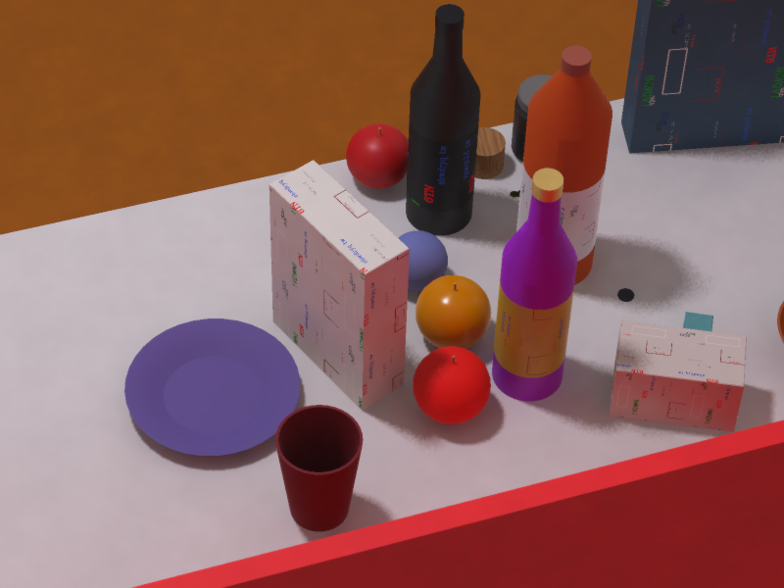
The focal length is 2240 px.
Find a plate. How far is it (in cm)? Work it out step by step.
Position in the image: (212, 386)
Edges: (124, 387), (299, 387)
Size in the image = 299 - 124 = 175 px
Actual size ~ 18.3 cm
Distance from the camera = focal length * actual size / size in the image = 2240 * 18.3 / 175 = 234.2 cm
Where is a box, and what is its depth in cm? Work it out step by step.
Position in the image: (338, 283)
Edges: (269, 213), (405, 349)
Size in the image = sqrt((405 - 269)**2 + (349 - 213)**2) = 192 px
Actual size ~ 20.0 cm
Distance from the camera = focal length * actual size / size in the image = 2240 * 20.0 / 192 = 233.3 cm
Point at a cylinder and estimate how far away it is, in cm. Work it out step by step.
Position in the image: (489, 153)
Edges: (488, 178), (492, 128)
Size in the image = sqrt((492 - 488)**2 + (178 - 128)**2) = 50 px
Actual size ~ 5.8 cm
Distance from the camera = focal length * actual size / size in the image = 2240 * 5.8 / 50 = 259.8 cm
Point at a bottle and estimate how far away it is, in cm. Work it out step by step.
Position in the image: (443, 133)
Edges: (410, 118), (478, 121)
Size in the image = sqrt((478 - 410)**2 + (121 - 118)**2) = 68 px
Actual size ~ 7.4 cm
Distance from the camera = focal length * actual size / size in the image = 2240 * 7.4 / 68 = 243.8 cm
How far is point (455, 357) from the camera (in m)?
2.314
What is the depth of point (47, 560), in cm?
222.9
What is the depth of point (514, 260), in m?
2.236
